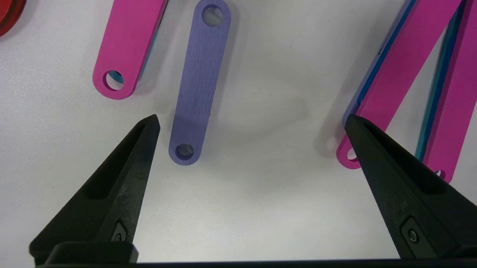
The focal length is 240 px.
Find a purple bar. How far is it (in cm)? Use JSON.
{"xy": [200, 82], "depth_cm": 12.3}
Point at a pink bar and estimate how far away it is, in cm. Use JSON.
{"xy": [129, 45], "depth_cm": 11.2}
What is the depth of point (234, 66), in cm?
13.0
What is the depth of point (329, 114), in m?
0.142
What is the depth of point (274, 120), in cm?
14.0
